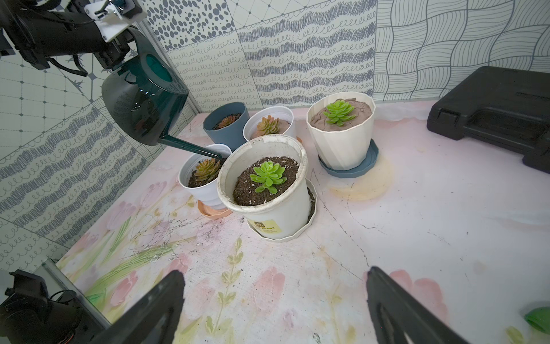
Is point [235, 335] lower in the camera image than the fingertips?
yes

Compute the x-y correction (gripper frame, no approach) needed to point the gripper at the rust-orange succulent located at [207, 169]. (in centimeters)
15 centimeters to the left, 11 centimeters down

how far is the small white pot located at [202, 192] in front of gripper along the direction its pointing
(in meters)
approx. 0.28 meters

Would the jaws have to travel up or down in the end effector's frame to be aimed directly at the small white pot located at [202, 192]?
down

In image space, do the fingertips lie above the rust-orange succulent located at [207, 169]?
no

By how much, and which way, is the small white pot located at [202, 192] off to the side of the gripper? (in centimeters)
15 centimeters to the left

